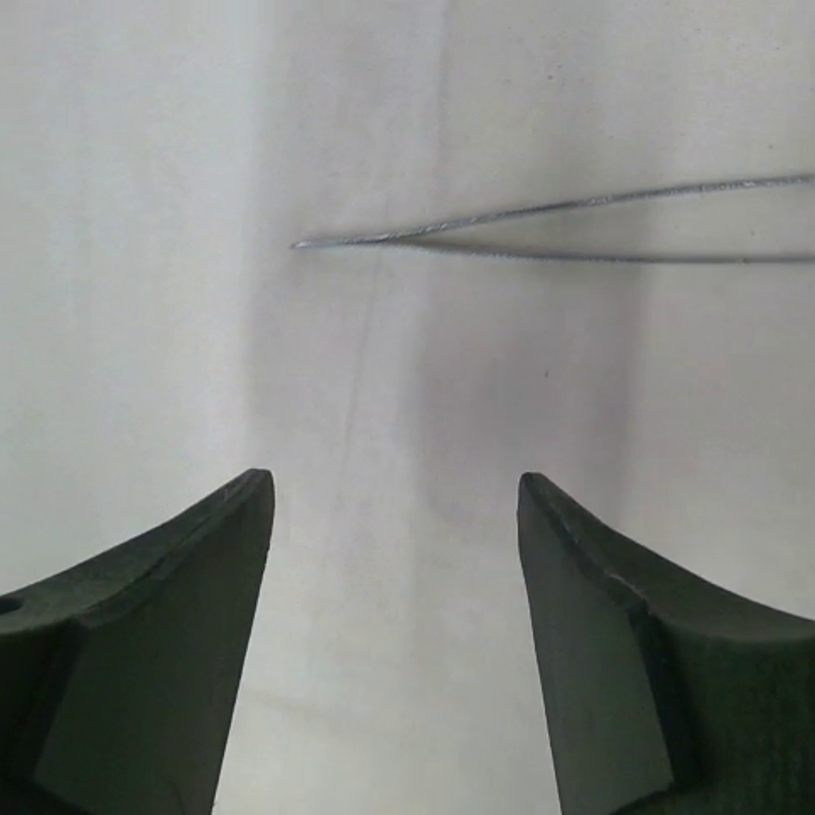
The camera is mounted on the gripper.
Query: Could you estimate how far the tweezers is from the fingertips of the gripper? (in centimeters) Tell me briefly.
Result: Looks like 7.6 cm.
